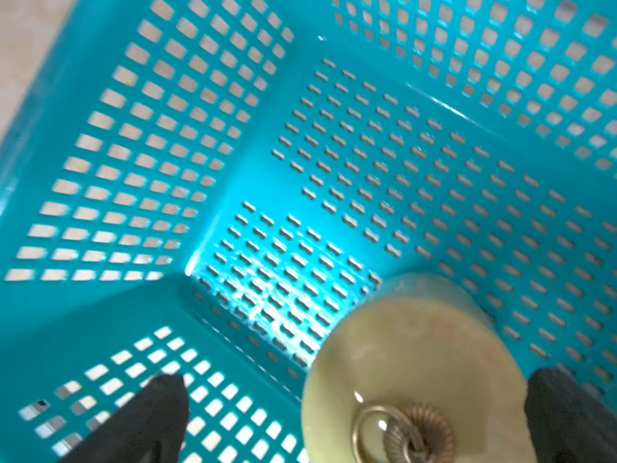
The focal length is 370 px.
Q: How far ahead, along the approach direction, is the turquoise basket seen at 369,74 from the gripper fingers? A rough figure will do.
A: 0.18 m
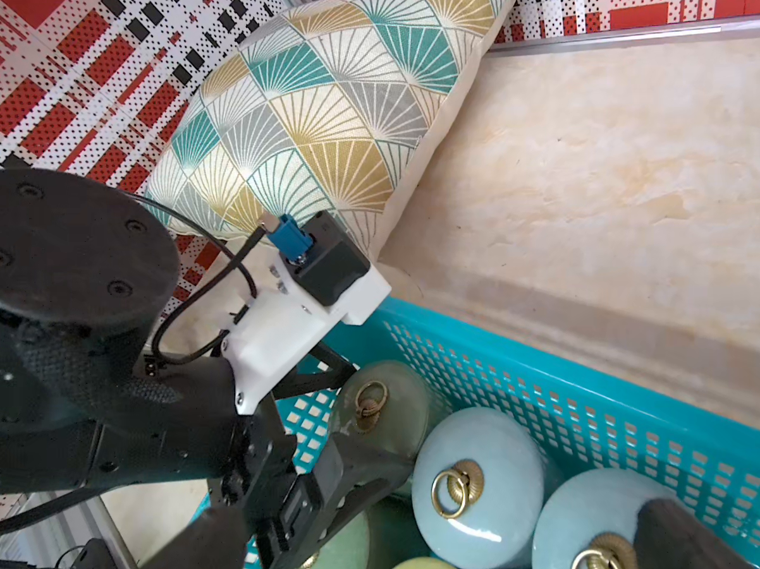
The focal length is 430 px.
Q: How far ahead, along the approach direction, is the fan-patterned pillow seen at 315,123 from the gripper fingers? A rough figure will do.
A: 0.38 m
